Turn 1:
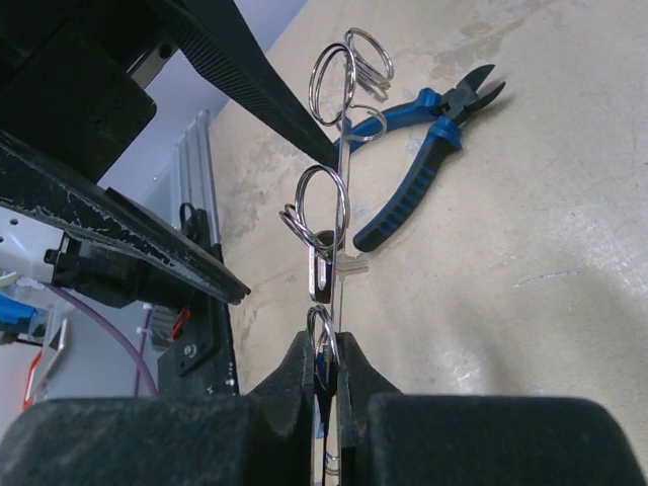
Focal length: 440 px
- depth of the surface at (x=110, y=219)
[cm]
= 12.9
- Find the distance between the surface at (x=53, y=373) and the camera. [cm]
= 78.7
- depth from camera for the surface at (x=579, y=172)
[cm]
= 23.9
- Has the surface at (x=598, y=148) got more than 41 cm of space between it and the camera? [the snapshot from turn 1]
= No
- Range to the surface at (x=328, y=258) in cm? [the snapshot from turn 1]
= 12.6
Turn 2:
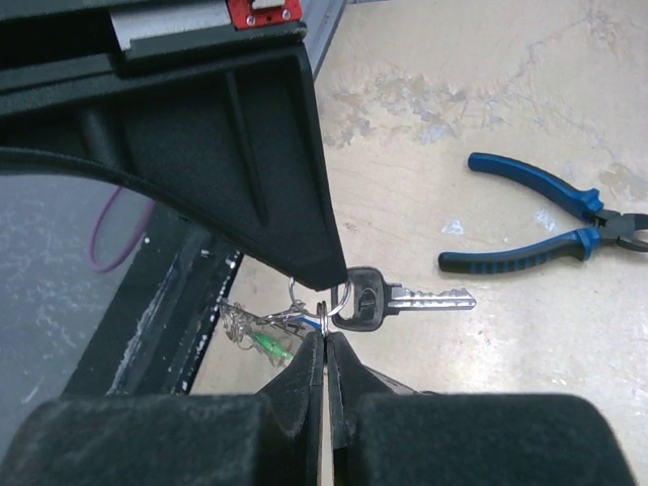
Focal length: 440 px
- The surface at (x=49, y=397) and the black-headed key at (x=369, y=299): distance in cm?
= 34.3
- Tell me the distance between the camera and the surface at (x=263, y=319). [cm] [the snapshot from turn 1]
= 40.4
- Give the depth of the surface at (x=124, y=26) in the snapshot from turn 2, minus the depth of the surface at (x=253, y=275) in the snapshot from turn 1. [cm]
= -33.1
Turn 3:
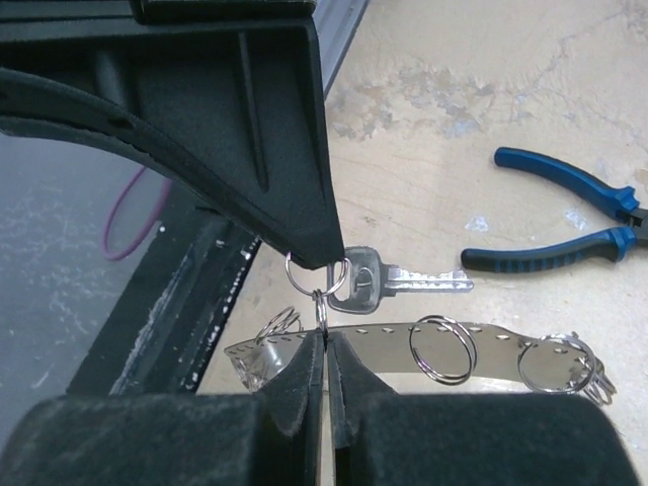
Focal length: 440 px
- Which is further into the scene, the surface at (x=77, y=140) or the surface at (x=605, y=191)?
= surface at (x=605, y=191)
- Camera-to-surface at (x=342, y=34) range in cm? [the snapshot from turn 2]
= 54.9
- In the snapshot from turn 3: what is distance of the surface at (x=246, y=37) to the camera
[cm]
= 13.2
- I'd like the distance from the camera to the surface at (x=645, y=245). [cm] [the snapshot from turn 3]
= 28.7
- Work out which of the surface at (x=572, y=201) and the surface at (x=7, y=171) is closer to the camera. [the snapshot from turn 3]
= surface at (x=572, y=201)
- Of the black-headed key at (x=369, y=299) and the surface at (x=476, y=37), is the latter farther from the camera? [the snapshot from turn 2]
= Yes
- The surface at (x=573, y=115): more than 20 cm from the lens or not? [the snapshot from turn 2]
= Yes
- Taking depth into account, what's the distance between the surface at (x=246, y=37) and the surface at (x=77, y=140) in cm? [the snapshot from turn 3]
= 6.9
